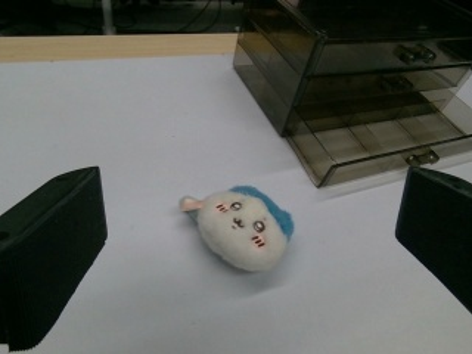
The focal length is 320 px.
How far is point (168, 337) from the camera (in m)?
0.186
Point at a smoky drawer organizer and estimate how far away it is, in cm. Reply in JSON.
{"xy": [353, 67], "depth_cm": 28.0}
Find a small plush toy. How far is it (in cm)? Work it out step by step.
Location: (244, 224)
Opposite edges: (205, 199), (282, 254)
Apparent span = sqrt((282 - 205)**2 + (254 - 199)**2) = 95 px
Real span ~ 6.3 cm
Depth = focal length * real span / apparent span = 320 * 6.3 / 95 = 21.2 cm
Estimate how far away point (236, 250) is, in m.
0.201
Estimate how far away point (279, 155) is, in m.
0.303
